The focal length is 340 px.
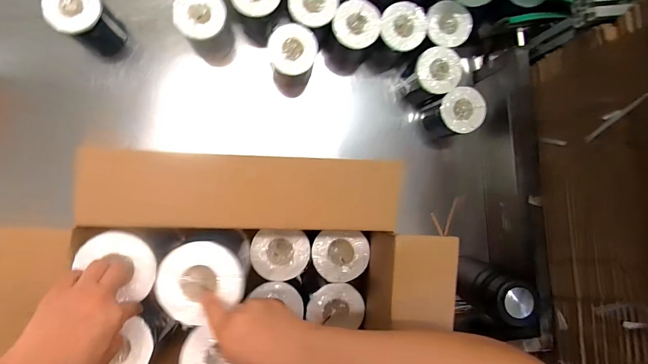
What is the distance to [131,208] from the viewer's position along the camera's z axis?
41.6 centimetres

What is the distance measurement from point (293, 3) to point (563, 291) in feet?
2.43

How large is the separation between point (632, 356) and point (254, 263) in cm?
62.4

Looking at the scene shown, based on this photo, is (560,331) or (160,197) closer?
(160,197)

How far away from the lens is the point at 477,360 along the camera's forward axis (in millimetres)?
309

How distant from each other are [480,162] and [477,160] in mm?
13

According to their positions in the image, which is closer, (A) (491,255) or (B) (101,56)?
(B) (101,56)

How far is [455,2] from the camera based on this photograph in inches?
26.32

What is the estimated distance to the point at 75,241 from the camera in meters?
0.41

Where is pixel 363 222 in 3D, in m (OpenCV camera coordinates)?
(0.051, 0.053, 0.440)

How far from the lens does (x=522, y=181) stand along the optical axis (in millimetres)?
660

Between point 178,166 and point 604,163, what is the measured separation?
2.173 feet

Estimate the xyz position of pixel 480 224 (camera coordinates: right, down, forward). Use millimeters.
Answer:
(377, 102, 814)

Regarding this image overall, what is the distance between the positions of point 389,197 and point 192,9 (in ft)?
1.65

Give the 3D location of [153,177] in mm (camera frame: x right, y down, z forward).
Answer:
(-210, -6, 416)

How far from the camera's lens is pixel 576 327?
2.015 feet

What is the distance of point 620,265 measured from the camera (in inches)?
21.50

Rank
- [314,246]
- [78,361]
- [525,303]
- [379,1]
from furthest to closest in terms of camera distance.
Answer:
[379,1]
[525,303]
[314,246]
[78,361]

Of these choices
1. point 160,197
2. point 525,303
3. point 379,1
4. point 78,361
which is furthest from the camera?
point 379,1

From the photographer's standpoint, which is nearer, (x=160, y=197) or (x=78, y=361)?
(x=78, y=361)

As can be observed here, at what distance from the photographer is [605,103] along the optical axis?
1.671 feet

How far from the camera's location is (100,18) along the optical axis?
616 millimetres

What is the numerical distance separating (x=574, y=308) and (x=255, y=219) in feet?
1.96
